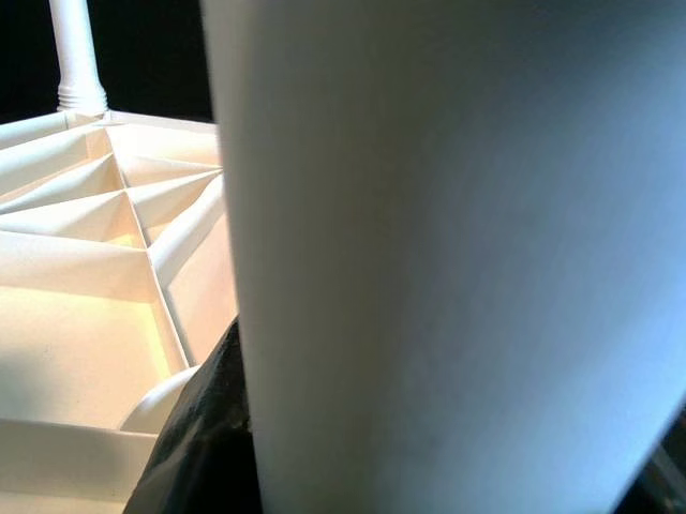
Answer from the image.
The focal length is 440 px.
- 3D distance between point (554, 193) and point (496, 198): 0.3 in
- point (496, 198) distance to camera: 2.0 in
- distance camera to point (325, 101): 2.1 in
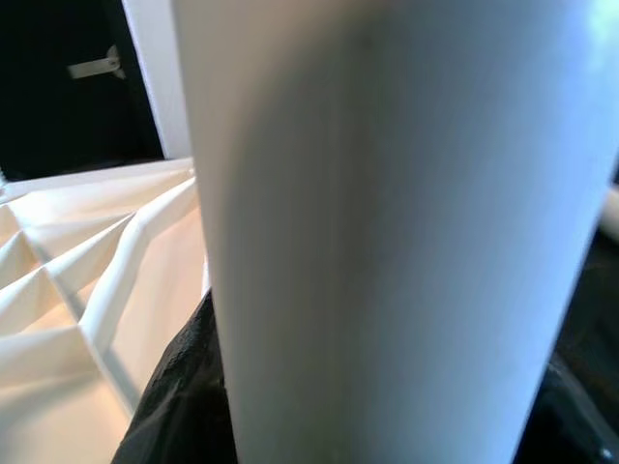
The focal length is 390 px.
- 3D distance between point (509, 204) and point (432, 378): 1.1 in
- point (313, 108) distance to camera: 1.8 in
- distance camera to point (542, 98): 1.7 in
